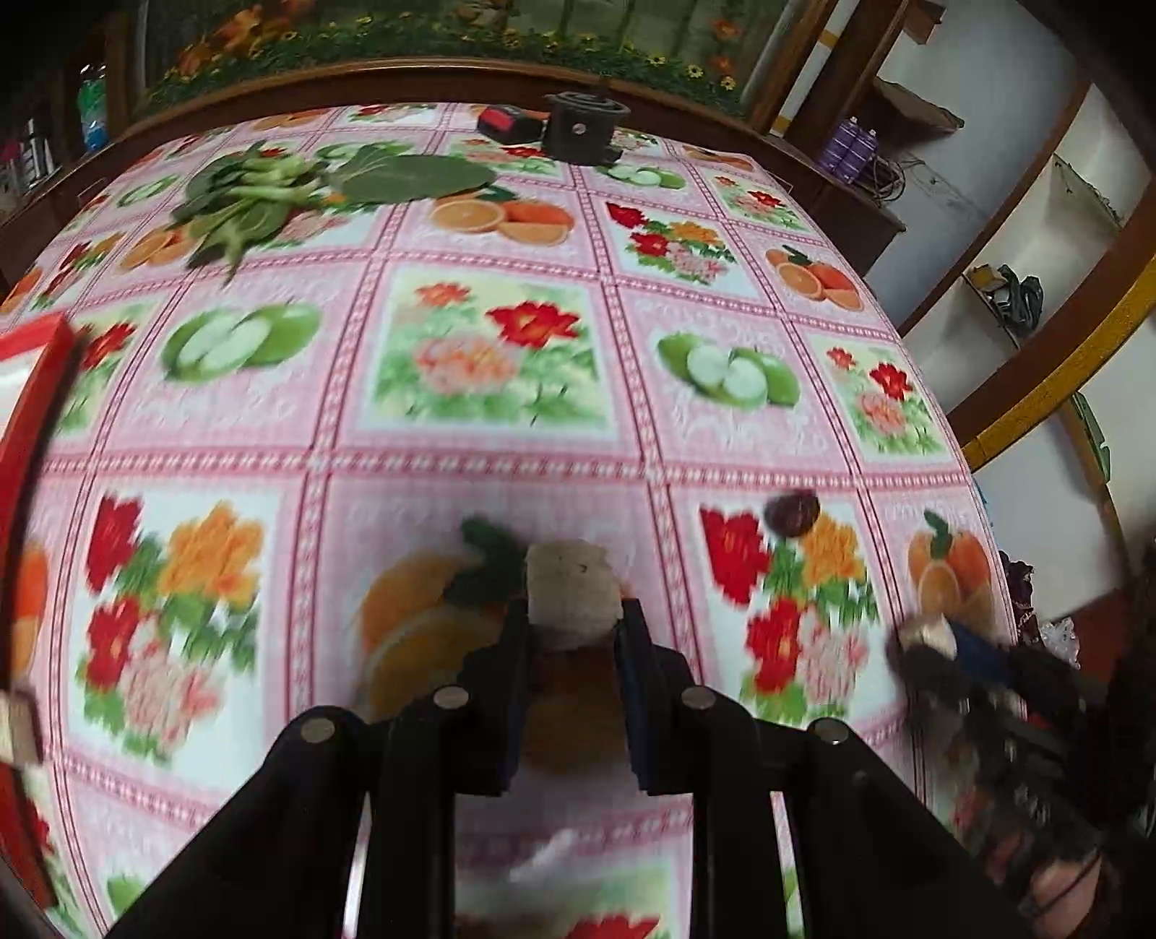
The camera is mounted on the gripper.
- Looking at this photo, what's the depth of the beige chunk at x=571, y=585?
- From the lens, the beige chunk at x=571, y=585 is about 11.0 cm away.
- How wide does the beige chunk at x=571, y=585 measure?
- The true width of the beige chunk at x=571, y=585 is 2.3 cm.
